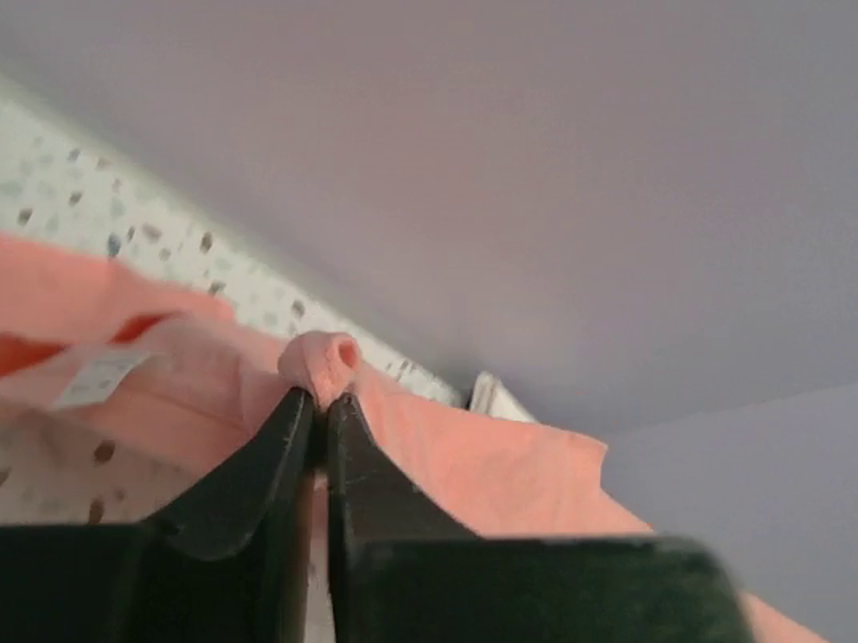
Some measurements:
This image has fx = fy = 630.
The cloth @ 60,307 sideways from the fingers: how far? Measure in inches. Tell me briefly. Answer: 8.5 inches to the left.
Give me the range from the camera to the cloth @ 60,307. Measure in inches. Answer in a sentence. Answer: The camera is 18.5 inches from the cloth @ 60,307.
